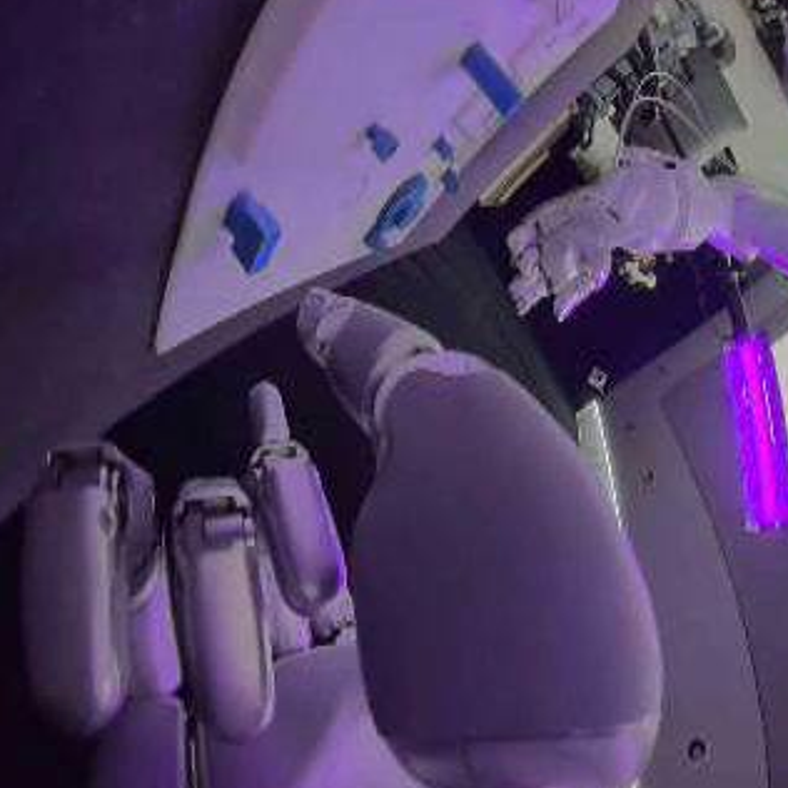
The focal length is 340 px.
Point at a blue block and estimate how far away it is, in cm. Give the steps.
Pixel: (253, 233)
Edges: (232, 244), (271, 216)
Apparent size = sqrt((271 - 232)^2 + (244 - 216)^2) = 48 px
Real size ≈ 2.0 cm
Depth = focal length * real size / apparent size = 340 * 2.0 / 48 = 14.2 cm
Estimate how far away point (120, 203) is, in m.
0.09
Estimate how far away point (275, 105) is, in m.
0.09
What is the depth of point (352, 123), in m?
0.13
